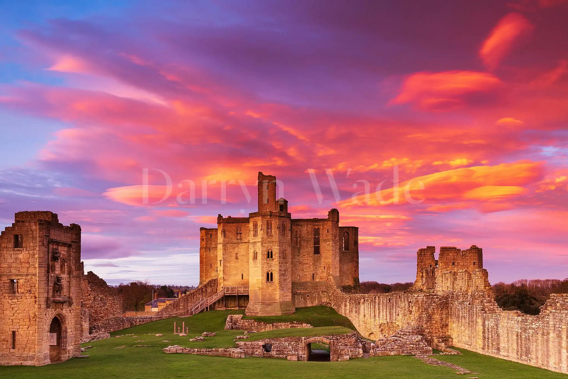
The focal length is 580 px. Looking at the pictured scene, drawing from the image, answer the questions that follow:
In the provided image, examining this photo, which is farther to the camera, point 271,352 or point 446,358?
point 271,352

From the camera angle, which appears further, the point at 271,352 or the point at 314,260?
the point at 314,260

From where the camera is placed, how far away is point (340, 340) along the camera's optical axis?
40875mm

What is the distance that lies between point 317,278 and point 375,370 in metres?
44.4

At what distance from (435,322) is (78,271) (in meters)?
23.0

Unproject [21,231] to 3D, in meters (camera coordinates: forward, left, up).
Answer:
(30.67, 13.98, -2.22)

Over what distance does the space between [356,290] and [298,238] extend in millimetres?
10501

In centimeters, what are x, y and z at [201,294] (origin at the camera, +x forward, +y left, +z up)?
(7219, 1039, -1312)

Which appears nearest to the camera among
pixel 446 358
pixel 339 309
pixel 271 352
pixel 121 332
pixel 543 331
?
pixel 543 331

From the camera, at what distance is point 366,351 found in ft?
142

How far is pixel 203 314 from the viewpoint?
219ft

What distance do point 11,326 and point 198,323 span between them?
33.1 metres

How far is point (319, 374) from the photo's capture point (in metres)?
28.8

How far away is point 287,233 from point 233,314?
1147 centimetres

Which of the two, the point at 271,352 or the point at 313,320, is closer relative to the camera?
the point at 271,352

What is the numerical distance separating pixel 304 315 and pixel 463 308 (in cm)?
3116

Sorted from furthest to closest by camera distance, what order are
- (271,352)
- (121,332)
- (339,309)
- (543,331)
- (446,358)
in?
1. (339,309)
2. (121,332)
3. (271,352)
4. (446,358)
5. (543,331)

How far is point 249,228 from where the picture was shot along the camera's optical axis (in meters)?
74.3

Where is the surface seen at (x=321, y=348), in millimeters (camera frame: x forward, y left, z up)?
(45625, -3003, -12629)

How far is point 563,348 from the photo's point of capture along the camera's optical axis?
25219 millimetres

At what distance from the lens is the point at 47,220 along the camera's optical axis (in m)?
31.2

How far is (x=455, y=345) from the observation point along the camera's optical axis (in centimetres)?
3669

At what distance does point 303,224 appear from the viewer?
245 feet
